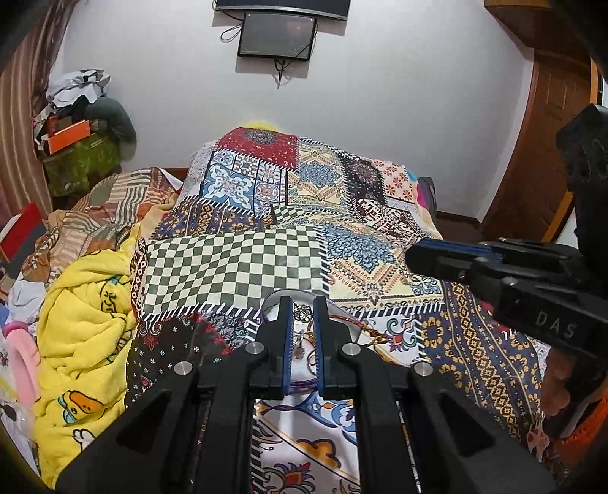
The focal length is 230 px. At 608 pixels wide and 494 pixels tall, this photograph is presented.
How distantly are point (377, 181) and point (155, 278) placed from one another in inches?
26.06

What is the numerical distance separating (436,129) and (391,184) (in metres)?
1.063

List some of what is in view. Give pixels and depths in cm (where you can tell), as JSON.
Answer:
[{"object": "patchwork bedspread", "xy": [266, 262], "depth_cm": 27.7}, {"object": "yellow blanket", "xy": [83, 326]}, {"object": "wooden door", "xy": [547, 125]}, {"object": "red cord", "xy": [374, 330]}, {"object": "purple heart-shaped jewelry box", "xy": [274, 301]}]

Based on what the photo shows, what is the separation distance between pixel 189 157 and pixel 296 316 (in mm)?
1451

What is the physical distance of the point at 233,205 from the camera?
46.8 cm

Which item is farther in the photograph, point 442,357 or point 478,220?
point 478,220

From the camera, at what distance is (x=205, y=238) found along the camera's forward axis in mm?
313

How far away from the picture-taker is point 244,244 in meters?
0.294

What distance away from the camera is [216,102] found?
1.106m

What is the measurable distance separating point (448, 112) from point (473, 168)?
0.578m

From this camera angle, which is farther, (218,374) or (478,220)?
(478,220)

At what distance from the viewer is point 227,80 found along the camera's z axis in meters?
1.032

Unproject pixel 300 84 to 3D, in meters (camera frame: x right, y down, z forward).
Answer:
(-0.028, -0.912, 1.106)

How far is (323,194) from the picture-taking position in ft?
1.982

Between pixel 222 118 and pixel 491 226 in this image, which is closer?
pixel 222 118

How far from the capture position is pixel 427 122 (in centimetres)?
127.6

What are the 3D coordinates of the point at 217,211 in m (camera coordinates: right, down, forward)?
(-0.180, -0.069, 0.452)

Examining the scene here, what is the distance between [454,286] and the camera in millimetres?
304
